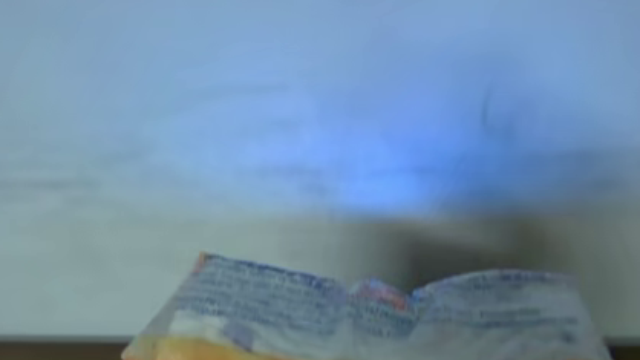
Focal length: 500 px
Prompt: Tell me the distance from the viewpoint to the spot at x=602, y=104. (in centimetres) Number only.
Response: 12.6

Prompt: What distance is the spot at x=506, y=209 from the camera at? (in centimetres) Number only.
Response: 16.1

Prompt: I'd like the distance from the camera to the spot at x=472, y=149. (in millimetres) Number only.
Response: 145

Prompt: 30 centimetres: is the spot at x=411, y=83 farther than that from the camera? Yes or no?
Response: No.

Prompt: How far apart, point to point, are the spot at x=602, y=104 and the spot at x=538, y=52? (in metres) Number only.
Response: 0.025

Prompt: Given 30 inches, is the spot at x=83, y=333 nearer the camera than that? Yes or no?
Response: Yes.

